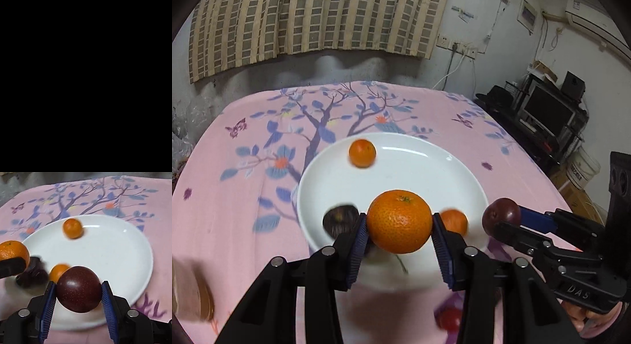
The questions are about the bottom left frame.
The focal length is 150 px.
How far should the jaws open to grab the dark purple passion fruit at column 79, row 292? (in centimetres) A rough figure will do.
roughly 4 cm
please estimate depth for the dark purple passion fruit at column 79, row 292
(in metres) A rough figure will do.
Its depth is about 0.11 m.
